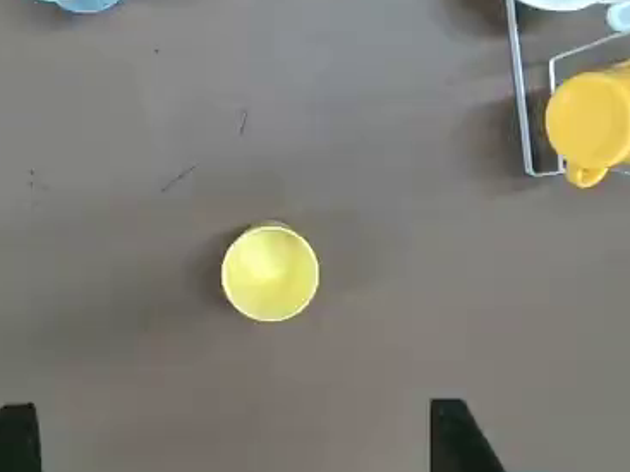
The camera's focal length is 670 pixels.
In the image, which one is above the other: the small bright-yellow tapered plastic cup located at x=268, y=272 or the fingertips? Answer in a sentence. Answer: In the image, the small bright-yellow tapered plastic cup located at x=268, y=272 is above the fingertips.
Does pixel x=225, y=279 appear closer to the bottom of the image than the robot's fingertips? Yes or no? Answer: No.
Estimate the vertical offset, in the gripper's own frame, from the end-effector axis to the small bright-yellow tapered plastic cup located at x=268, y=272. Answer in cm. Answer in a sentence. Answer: You'd move 8.0 centimetres down.
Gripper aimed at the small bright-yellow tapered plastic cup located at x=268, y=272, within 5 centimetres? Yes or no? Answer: no
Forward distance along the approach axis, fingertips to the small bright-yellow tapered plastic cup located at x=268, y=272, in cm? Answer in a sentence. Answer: That'd be 40.9 centimetres.
